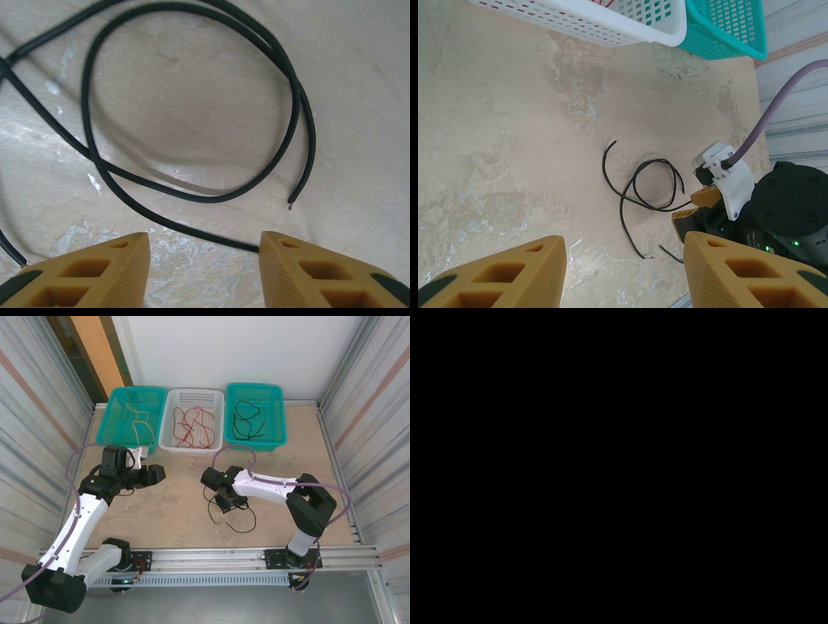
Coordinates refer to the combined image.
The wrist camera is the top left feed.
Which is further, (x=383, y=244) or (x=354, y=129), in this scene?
(x=383, y=244)

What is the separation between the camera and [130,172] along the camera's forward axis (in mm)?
116

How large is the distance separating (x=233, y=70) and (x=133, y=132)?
0.050m

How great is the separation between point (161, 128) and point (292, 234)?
3.80 inches

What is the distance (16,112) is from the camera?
0.099m

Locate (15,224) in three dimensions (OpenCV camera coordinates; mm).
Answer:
(-88, 34, 118)

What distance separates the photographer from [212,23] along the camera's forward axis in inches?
3.83

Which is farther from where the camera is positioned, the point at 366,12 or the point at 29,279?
the point at 366,12

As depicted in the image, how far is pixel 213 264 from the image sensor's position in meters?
0.144

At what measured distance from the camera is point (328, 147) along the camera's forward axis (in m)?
0.126

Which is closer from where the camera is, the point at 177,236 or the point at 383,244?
the point at 177,236

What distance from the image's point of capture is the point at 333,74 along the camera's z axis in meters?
0.112

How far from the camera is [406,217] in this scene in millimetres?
152

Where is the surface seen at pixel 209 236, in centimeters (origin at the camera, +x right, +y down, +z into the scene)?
(0.3, 4.5, 13.6)

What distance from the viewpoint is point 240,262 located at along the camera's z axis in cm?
14.7

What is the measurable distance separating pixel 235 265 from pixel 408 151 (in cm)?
11.3

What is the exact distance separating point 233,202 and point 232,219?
1.0 centimetres
